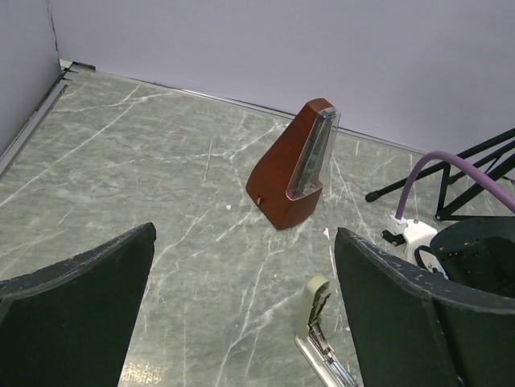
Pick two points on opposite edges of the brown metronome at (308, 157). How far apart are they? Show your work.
True size ~ 19.0 cm
Opposite edges: (263, 213), (338, 122)
Size in the image = sqrt((338 - 263)**2 + (213 - 122)**2) = 118 px
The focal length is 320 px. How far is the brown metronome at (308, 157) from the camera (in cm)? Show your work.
Depth = focal length * true size / size in the image = 320 * 19.0 / 118 = 51.5 cm
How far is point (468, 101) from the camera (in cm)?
71.8
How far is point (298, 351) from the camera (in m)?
0.412
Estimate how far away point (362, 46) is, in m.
0.626
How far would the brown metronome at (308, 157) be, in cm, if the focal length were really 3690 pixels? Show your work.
Depth = focal length * true size / size in the image = 3690 * 19.0 / 118 = 594.2 cm
